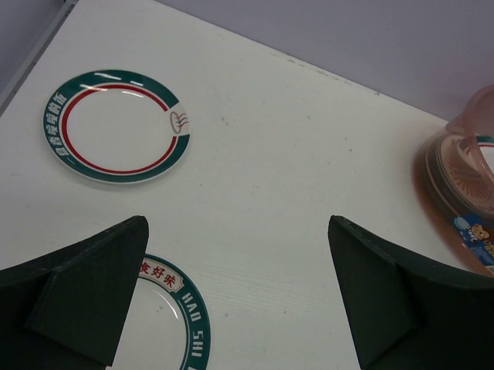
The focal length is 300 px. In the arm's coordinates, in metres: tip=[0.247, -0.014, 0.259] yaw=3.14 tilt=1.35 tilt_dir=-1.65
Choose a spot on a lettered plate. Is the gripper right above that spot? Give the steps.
Lettered plate: at (176, 309)
Spot straight below the gripper: (174, 290)
Error right in the picture ≈ 0.005 m
Error up in the picture ≈ -0.023 m
Picture right, in the arm's axes = (cos(yaw), sin(yaw)) = (cos(3.14), sin(3.14)) = (-1.000, 0.002)
Picture up, in the arm's axes = (-sin(yaw), cos(yaw)) = (-0.002, -1.000)
Move = error right * picture right + error up * picture up = 0.005 * (-1.000, 0.002) + (-0.023) * (-0.002, -1.000) = (-0.005, 0.023) m
Target = tip + move = (0.247, -0.014) + (-0.005, 0.023) = (0.242, 0.009) m
Length of the move = sqrt((-0.005)^2 + 0.023^2) = 0.024 m
Lined up (within 0.02 m)? 0.024 >= 0.02, so no
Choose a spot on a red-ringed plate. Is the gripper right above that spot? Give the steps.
Red-ringed plate: at (116, 127)
Spot straight below the gripper: (174, 290)
Error right in the picture ≈ -0.106 m
Error up in the picture ≈ 0.227 m
Picture right, in the arm's axes = (cos(yaw), sin(yaw)) = (cos(3.14), sin(3.14)) = (-1.000, 0.002)
Picture up, in the arm's axes = (-sin(yaw), cos(yaw)) = (-0.002, -1.000)
Move = error right * picture right + error up * picture up = -0.106 * (-1.000, 0.002) + 0.227 * (-0.002, -1.000) = (0.106, -0.227) m
Target = tip + move = (0.247, -0.014) + (0.106, -0.227) = (0.353, -0.241) m
Length of the move = sqrt(0.106^2 + (-0.227)^2) = 0.251 m
Lined up (within 0.02 m)? 0.251 >= 0.02, so no
